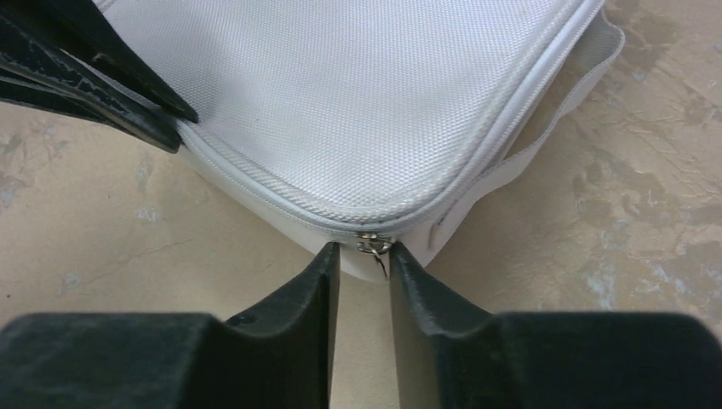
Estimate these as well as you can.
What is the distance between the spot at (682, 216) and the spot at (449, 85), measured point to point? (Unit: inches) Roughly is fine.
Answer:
6in or so.
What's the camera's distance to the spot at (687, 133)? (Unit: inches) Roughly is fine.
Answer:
It's 9in away.
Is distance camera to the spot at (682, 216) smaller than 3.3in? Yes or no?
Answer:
no
